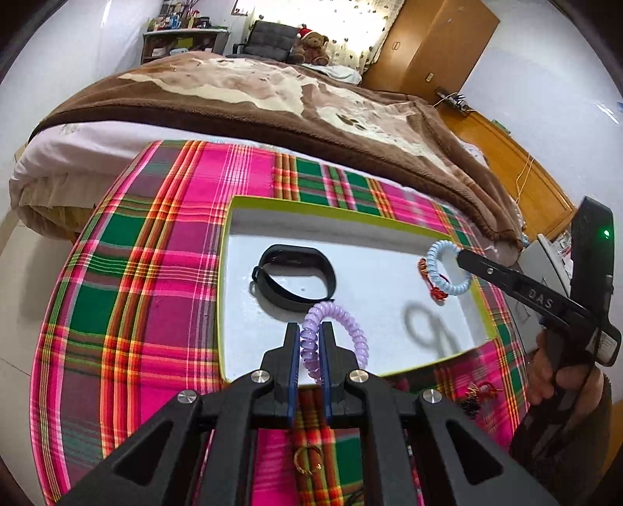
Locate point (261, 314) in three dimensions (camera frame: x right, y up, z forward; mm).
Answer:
(-34, -34, 171)

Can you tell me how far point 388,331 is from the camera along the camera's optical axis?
0.199m

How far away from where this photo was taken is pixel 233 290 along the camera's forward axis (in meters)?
0.174

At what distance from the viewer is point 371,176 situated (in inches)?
18.12

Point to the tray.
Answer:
(230,272)

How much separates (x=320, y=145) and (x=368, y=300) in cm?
34.2

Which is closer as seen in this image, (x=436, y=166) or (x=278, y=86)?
(x=436, y=166)

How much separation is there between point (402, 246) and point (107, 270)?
1.005 feet

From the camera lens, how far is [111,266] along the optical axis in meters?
0.144

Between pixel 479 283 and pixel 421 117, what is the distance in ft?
4.668

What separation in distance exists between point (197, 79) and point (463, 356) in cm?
93.7

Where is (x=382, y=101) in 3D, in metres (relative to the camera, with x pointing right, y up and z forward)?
(0.507, 1.127, 1.281)

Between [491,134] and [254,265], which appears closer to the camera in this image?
[254,265]

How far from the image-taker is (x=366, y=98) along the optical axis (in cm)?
124.3

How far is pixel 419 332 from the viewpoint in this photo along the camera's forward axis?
210 millimetres

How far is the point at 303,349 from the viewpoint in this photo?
12.3 centimetres

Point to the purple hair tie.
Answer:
(339, 323)

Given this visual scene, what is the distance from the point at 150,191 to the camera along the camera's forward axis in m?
0.198

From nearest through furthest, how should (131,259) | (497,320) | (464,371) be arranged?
(131,259)
(464,371)
(497,320)
